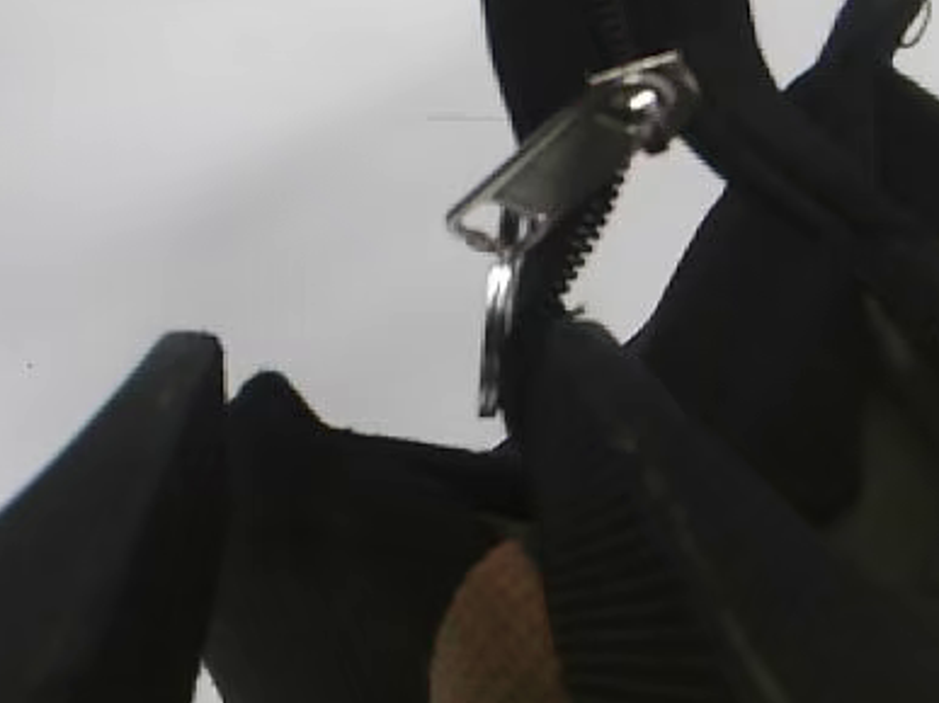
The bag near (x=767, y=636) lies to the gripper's right.
